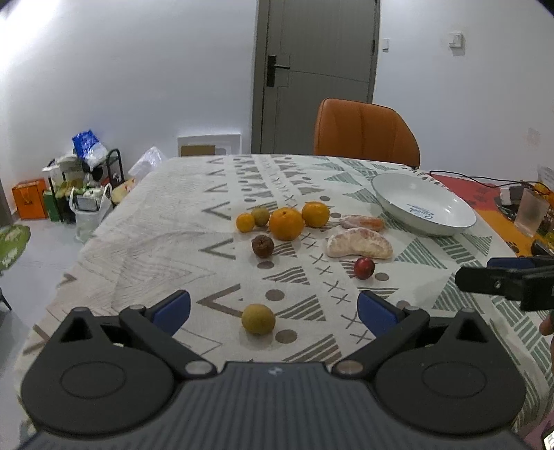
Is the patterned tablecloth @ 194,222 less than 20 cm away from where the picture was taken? no
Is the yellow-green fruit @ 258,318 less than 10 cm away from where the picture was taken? no
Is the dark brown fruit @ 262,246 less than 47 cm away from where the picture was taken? yes
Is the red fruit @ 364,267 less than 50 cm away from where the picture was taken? yes
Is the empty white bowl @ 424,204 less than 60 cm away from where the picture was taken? yes
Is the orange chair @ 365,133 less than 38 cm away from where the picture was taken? no
